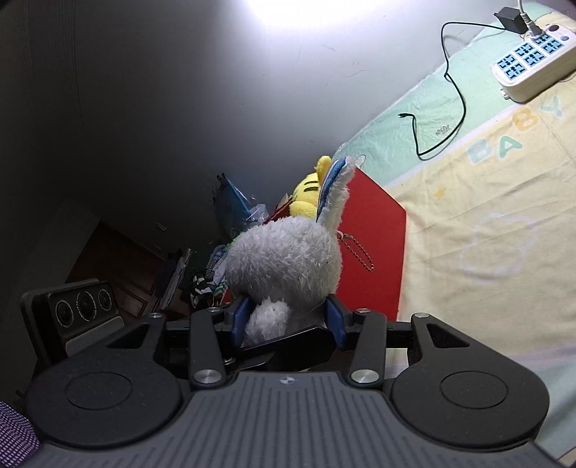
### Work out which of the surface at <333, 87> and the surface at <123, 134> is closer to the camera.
The surface at <333, 87>.

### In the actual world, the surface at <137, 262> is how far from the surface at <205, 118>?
2.169m.

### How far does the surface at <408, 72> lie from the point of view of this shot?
0.529m.

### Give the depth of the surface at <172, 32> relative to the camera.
0.596m.

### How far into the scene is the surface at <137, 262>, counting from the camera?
2.474m.

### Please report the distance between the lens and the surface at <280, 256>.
0.129m.

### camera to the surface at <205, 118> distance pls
0.879m.

